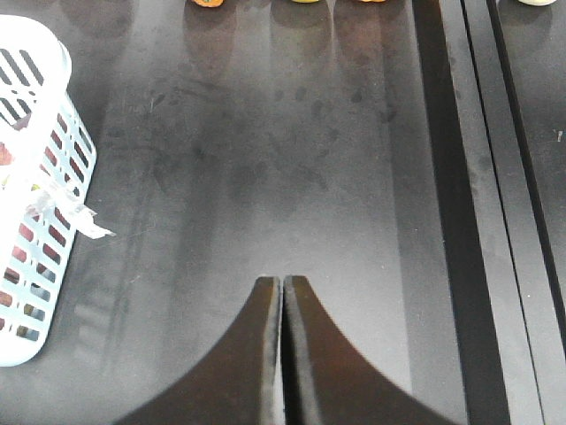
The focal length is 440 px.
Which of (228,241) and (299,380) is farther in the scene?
(228,241)

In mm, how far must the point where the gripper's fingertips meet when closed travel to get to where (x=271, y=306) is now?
24

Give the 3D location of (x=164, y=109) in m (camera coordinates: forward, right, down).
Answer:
(0.489, -0.136, -0.098)

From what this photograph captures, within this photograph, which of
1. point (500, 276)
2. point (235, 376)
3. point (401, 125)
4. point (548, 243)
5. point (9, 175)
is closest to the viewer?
point (235, 376)

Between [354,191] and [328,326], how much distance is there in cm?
37.0

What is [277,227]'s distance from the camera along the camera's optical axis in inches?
17.10

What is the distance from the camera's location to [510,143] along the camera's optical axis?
0.41 metres

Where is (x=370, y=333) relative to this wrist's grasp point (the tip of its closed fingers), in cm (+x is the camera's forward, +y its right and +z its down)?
(27.6, 7.5, 9.2)

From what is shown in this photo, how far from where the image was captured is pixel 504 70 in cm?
49.2

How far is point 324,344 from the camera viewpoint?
8.3 cm

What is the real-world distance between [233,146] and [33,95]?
0.647 ft

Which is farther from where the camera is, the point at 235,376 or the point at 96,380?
the point at 96,380

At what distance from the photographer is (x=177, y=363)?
37.9cm

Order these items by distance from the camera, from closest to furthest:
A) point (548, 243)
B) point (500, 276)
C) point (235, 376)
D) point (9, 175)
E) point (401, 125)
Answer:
point (235, 376) < point (9, 175) < point (500, 276) < point (548, 243) < point (401, 125)

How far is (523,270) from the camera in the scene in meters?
0.37

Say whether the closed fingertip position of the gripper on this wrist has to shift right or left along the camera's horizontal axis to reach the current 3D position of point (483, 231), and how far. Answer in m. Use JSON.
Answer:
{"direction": "right", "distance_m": 0.168}

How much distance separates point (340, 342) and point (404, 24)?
0.55 meters

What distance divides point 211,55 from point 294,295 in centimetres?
47.3

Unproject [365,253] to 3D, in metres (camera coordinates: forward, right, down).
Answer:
(0.427, 0.077, 0.055)

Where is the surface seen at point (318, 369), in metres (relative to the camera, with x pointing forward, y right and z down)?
(0.074, 0.005, 0.029)

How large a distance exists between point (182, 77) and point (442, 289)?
36.2 centimetres

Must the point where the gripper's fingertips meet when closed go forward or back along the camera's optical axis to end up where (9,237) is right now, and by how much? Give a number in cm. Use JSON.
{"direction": "forward", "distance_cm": 16.0}

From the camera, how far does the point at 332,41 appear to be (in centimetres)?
54.1

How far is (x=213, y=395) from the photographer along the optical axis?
6.5cm

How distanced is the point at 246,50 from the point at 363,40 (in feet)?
0.47

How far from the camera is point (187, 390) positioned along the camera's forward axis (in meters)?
0.07
